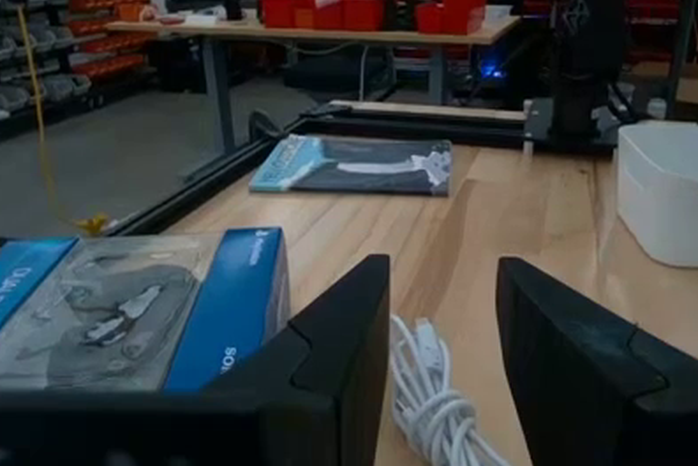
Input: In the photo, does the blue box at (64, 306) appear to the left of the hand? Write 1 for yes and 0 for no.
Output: 1
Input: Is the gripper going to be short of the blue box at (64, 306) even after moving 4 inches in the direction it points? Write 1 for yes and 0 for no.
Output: 1
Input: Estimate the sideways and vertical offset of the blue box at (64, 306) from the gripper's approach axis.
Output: 7.7 inches left / 4.4 inches down
